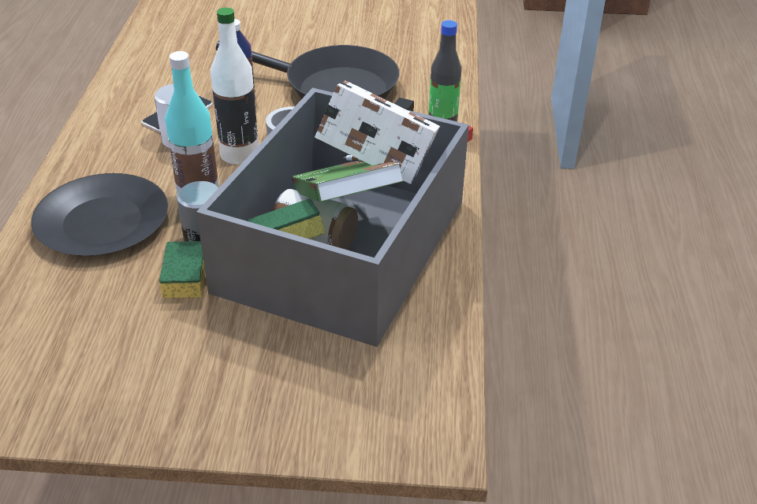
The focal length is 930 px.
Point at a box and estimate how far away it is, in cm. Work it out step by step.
Position in the image: (376, 130)
Opposite edges: (327, 107), (425, 155)
Apparent span = √((425 − 327)² + (155 − 107)²) = 109 px
True span ≈ 17.7 cm
Depth = focal length × true span / apparent span = 930 × 17.7 / 109 = 151.0 cm
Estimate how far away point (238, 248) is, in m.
1.426
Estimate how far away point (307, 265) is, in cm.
138.8
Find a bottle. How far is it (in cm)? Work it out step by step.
Position in the image: (445, 75)
Opposite edges: (431, 69), (460, 71)
Apparent span = √((460 − 431)² + (71 − 69)²) = 29 px
True span ≈ 5.6 cm
Depth = focal length × true span / apparent span = 930 × 5.6 / 29 = 179.6 cm
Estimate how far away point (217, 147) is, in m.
1.844
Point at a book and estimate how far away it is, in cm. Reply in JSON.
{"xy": [345, 179], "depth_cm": 144.8}
